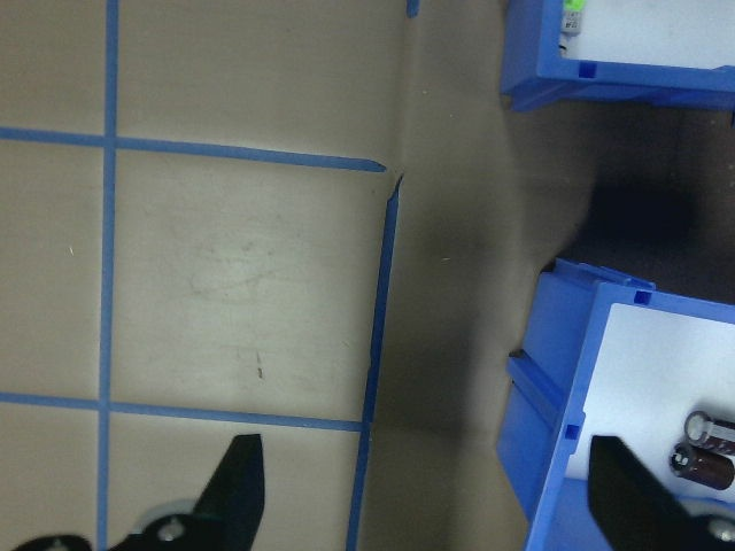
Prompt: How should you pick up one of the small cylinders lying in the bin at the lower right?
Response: Grip it gently around its curved sides and lift it straight up so it clears the bin's walls.

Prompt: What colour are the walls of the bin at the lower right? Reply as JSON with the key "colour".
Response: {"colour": "blue"}

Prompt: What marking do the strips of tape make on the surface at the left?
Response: a grid of crossing lines

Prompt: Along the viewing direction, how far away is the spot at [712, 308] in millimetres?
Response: 341 mm

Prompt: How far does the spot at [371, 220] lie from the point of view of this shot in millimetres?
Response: 458 mm

